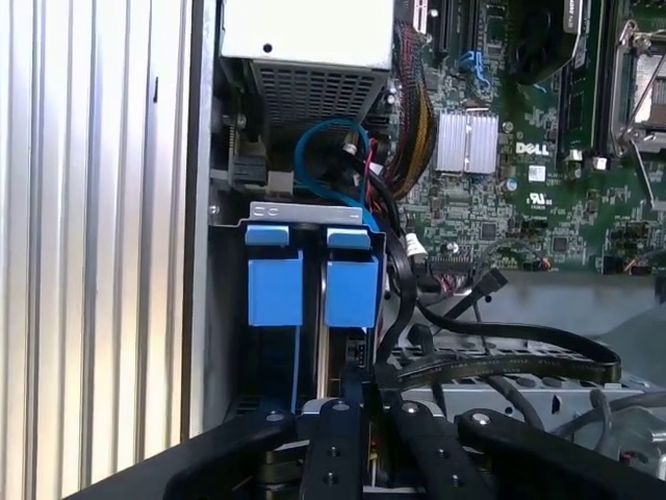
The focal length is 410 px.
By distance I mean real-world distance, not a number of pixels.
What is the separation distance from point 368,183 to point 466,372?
0.346 feet

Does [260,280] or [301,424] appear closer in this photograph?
[301,424]

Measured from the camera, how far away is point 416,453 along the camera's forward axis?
0.302 feet

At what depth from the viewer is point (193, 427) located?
0.494ft

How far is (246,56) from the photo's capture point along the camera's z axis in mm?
146

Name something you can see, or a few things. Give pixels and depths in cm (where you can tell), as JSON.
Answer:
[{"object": "black wire", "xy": [498, 358]}, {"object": "disk", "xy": [348, 288], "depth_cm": 16.3}]

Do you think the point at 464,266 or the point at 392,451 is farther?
the point at 464,266

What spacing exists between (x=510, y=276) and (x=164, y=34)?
32.2 cm

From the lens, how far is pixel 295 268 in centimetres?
16.2

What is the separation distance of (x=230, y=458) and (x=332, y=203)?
5.76 inches

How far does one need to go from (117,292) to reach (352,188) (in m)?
0.201

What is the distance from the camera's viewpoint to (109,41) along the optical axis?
0.297 metres

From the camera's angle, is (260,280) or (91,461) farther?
(91,461)

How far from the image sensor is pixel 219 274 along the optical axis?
0.171m

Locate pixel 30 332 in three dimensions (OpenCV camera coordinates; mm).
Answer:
(-224, 58, 300)

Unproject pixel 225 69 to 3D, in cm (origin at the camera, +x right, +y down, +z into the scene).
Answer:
(-4.1, -7.1, 15.6)

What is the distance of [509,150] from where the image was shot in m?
0.306

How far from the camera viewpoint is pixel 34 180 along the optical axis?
295mm
